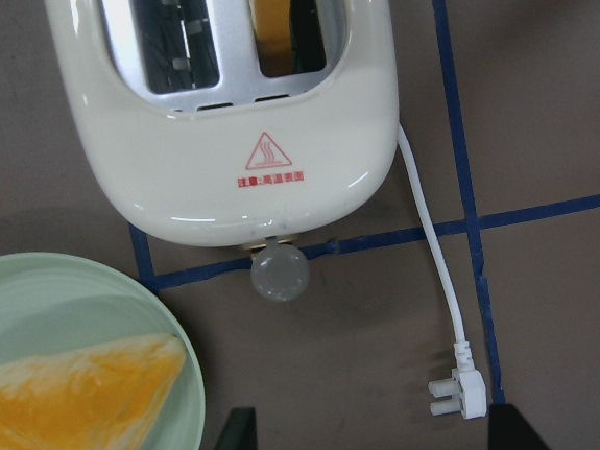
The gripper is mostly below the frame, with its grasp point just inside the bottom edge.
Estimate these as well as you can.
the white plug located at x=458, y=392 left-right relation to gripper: Right
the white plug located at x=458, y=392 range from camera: 35.4 centimeters
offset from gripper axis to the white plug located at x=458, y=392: 7.8 centimeters right, then 6.3 centimeters down
